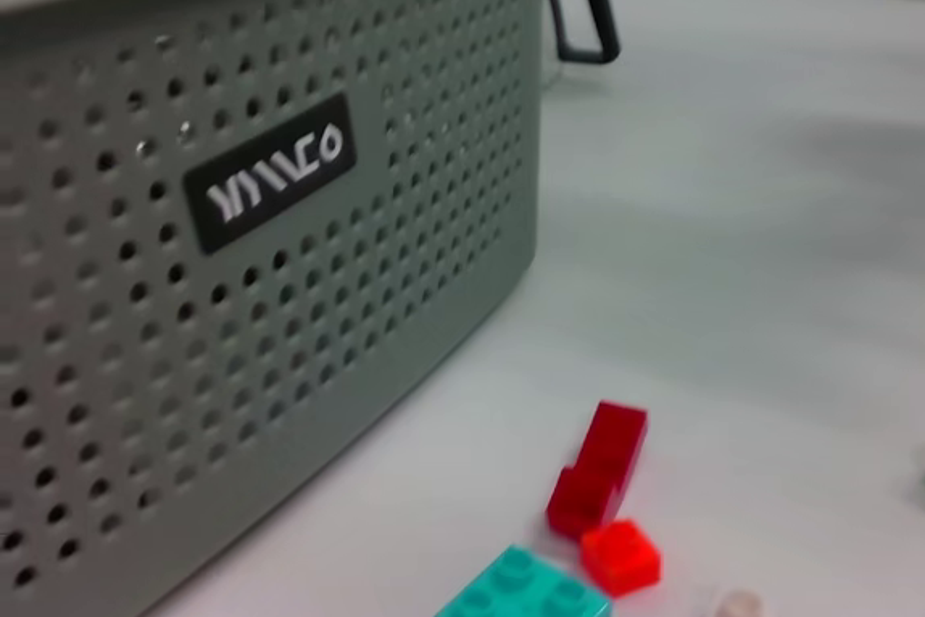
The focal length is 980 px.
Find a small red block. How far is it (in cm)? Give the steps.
Location: (621, 558)
Edges: (587, 571), (653, 545)
Size in the image = √((653 - 587)² + (571 - 545)²) = 71 px
Actual size ≈ 1.8 cm
Distance from the camera = focal length × actual size / size in the image = 980 × 1.8 / 71 = 24.8 cm
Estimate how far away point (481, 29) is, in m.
0.313
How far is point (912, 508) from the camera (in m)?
0.280
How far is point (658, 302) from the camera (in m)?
0.388
